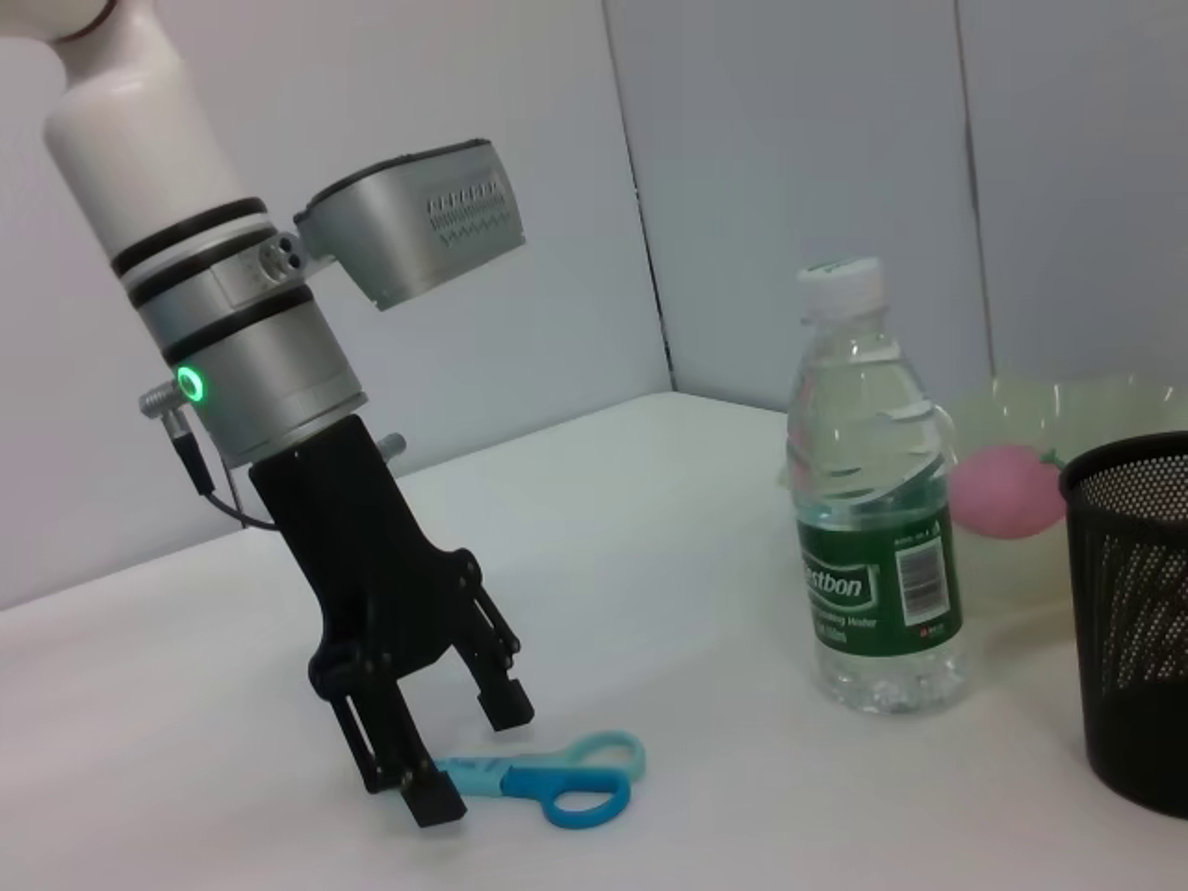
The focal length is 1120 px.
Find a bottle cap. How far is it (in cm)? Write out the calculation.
Location: (843, 288)
Endpoints: (805, 296), (882, 283)
Apparent size = sqrt((882 - 805)^2 + (296 - 283)^2) = 78 px
Actual size ≈ 2.8 cm
Distance = focal length * actual size / apparent size = 1120 * 2.8 / 78 = 40.2 cm
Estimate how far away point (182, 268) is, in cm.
37.9
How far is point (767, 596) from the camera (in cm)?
58.7
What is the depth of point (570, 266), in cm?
99.9
